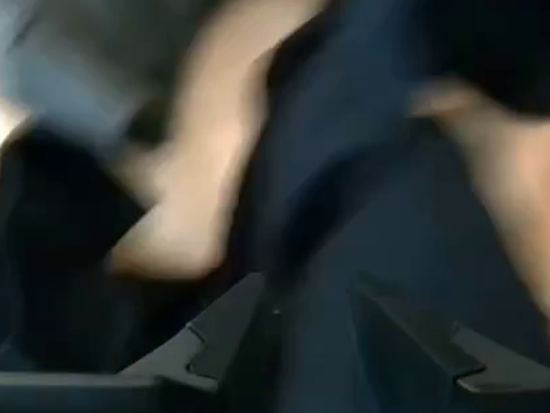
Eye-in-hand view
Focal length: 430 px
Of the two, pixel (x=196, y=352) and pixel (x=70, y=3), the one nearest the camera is pixel (x=196, y=352).
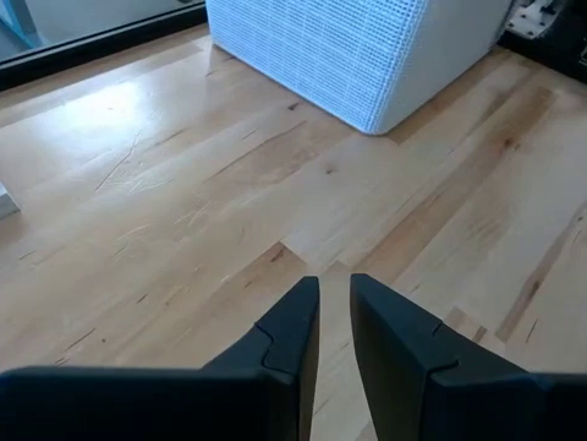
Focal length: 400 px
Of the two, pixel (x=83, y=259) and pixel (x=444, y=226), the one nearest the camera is pixel (x=83, y=259).
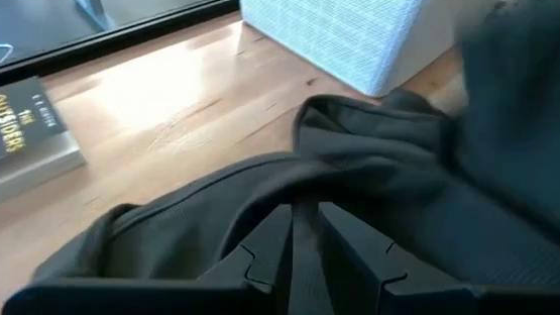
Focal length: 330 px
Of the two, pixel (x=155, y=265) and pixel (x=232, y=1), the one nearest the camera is pixel (x=155, y=265).
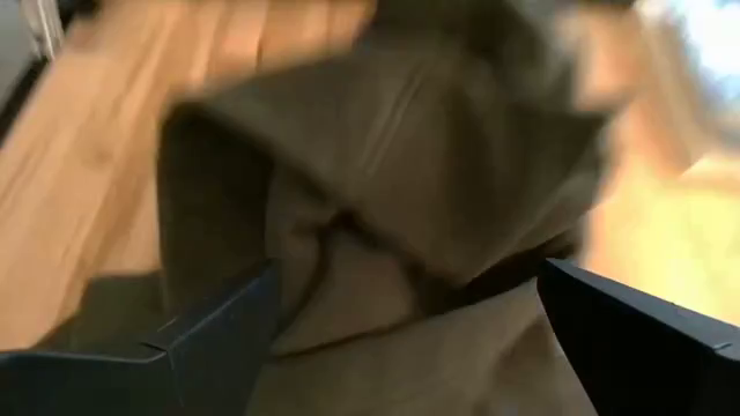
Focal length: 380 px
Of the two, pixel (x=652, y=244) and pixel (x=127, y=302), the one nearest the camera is pixel (x=127, y=302).
